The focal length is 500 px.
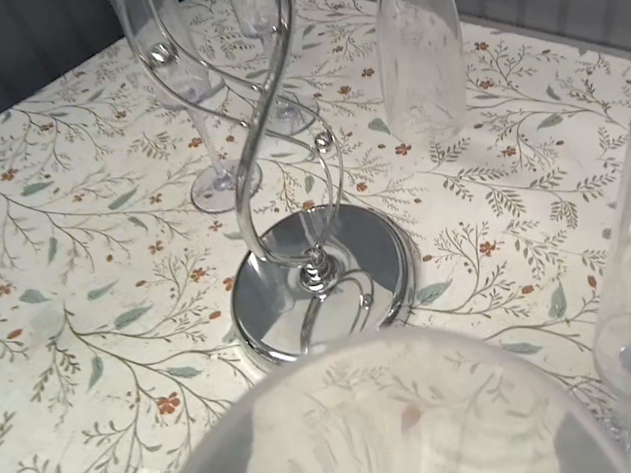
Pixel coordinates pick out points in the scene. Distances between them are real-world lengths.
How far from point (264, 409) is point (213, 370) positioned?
32.3 centimetres

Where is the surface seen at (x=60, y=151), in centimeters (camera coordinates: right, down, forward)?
(-28.5, -9.7, 63.6)

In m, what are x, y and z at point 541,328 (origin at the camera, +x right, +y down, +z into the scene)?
(0.167, 0.064, 0.360)

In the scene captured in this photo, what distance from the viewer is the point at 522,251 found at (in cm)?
40.1

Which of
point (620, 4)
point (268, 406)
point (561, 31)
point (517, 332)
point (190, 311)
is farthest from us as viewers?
point (561, 31)

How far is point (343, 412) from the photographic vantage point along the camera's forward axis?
0.112 metres

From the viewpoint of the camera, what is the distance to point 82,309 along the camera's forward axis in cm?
48.5

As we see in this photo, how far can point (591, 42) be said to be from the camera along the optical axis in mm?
565

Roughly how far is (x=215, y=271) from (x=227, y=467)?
0.380 m

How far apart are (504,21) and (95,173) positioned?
535 mm

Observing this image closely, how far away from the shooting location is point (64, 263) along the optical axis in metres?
0.524

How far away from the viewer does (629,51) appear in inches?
21.25

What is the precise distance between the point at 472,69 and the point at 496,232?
0.232 m

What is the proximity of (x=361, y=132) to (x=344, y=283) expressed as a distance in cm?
19.0

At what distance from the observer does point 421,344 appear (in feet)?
0.374

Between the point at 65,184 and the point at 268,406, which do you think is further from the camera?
the point at 65,184

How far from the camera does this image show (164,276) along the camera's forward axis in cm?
48.4

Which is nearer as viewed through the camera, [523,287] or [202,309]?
[523,287]

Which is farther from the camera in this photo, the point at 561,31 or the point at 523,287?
the point at 561,31

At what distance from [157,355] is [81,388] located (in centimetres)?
5.6

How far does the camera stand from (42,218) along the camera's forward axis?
22.47 inches

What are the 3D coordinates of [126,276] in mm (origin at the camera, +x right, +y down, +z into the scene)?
(-161, 28, 495)

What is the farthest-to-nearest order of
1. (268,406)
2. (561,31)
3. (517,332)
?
(561,31) > (517,332) > (268,406)
